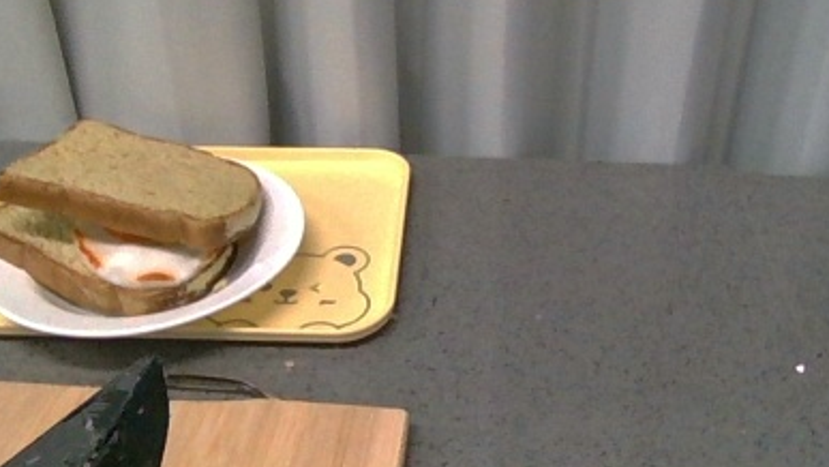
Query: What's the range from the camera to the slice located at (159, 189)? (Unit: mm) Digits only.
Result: 514
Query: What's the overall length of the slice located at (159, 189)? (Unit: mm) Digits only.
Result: 147
